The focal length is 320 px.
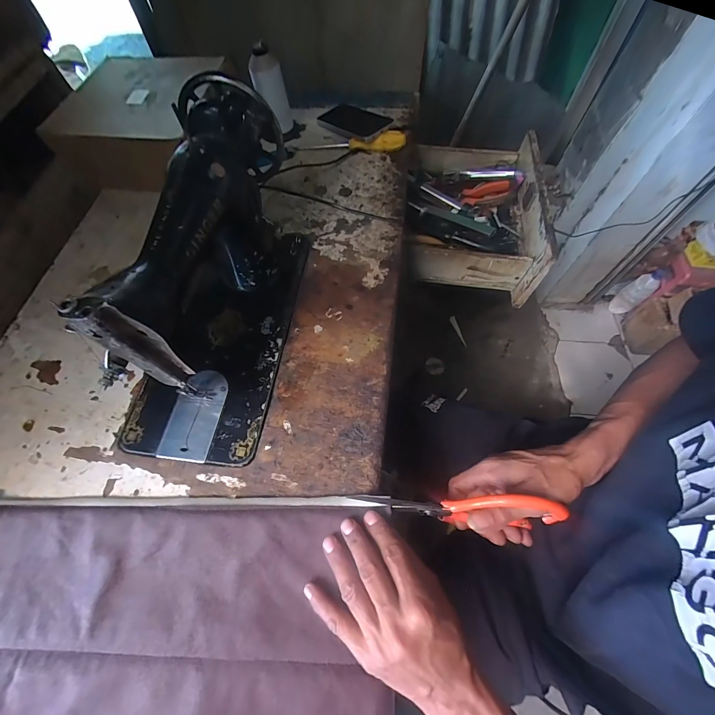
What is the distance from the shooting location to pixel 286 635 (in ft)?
0.97

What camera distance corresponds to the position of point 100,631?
0.30 meters

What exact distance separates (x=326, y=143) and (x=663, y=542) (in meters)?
0.75

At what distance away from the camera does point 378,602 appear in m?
0.26

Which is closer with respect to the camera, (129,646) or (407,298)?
(129,646)

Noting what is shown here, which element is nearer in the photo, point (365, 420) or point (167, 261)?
point (167, 261)

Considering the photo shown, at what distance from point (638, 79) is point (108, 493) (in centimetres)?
136.8

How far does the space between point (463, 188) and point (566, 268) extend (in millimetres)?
704

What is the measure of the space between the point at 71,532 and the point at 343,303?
413 millimetres

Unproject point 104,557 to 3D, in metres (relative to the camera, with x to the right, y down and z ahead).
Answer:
(-0.262, 0.207, 0.331)

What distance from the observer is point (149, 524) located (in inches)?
13.46

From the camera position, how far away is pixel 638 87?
797 millimetres

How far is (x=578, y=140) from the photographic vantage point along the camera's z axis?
104.4 centimetres

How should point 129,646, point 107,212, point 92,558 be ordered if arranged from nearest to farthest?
1. point 129,646
2. point 92,558
3. point 107,212

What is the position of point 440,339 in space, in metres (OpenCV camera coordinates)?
(0.324, -0.071, 1.253)

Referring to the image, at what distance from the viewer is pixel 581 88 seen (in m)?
1.51

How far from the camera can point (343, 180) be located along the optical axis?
1.934ft

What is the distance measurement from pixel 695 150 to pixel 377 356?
3.385 ft

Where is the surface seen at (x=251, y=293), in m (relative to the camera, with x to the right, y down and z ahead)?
(-0.162, -0.098, 0.490)

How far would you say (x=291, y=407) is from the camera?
407mm

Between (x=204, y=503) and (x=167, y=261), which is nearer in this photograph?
(x=167, y=261)

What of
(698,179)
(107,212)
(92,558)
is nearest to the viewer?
(92,558)

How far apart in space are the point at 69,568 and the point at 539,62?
226.2 centimetres
